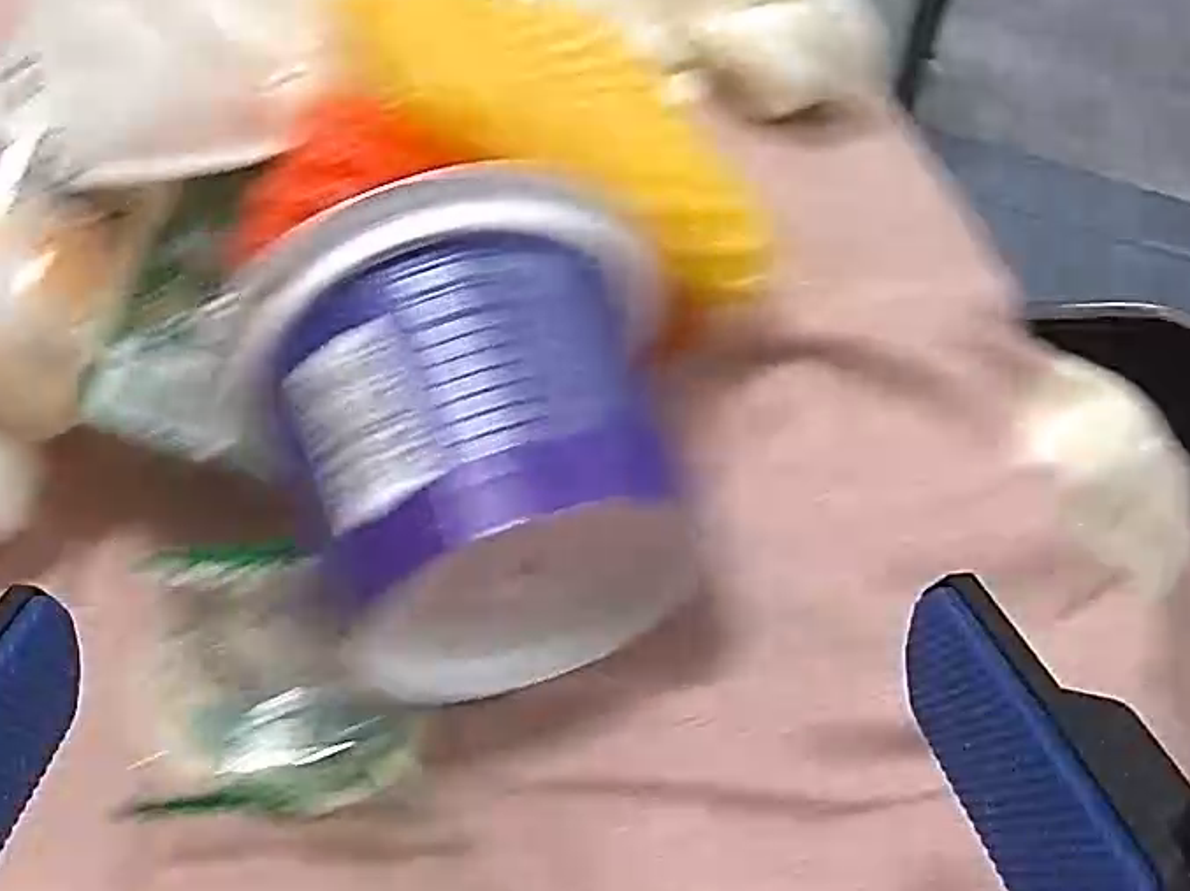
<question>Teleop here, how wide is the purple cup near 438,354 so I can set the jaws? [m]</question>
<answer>0.059</answer>
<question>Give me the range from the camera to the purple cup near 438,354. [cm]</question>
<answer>16.9</answer>
